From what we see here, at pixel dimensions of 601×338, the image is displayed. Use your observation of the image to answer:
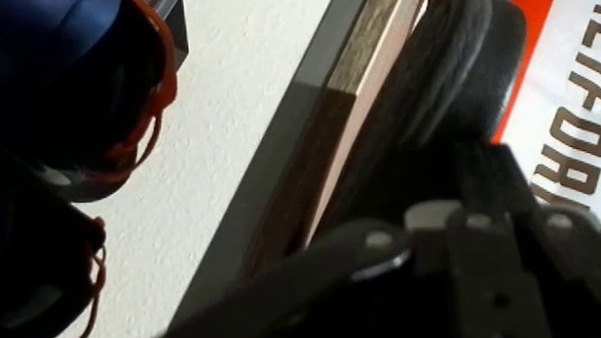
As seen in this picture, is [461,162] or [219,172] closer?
[461,162]

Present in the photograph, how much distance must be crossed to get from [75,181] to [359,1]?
200mm

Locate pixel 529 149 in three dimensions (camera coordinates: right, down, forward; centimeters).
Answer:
(31.0, -2.6, 95.2)

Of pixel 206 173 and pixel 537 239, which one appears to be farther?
pixel 206 173

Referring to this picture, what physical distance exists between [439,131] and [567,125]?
2.858ft

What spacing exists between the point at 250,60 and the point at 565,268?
0.912 m

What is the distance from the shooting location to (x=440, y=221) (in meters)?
0.138

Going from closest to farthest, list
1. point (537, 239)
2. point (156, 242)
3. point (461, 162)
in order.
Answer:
point (537, 239) → point (461, 162) → point (156, 242)

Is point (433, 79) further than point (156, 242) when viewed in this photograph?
No

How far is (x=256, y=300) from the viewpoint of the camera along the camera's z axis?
0.106m

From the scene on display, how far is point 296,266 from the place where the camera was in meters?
0.114

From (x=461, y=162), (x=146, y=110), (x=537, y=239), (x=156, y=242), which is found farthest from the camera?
(x=156, y=242)

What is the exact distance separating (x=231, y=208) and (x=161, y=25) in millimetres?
146

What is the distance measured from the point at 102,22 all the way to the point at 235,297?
0.632 ft

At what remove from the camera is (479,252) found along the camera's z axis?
11.5 cm

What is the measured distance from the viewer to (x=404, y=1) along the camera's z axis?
28.1 centimetres

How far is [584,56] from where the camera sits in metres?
0.998

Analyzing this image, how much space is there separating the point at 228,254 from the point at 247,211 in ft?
0.052

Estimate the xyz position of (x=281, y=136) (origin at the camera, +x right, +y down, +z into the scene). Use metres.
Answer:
(-0.007, -0.012, 0.254)

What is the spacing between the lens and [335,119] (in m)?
0.256

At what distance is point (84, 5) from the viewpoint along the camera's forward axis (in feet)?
0.869

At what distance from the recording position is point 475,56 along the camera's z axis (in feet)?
0.528

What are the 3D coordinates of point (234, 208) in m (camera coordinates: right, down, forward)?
(-0.022, 0.013, 0.248)
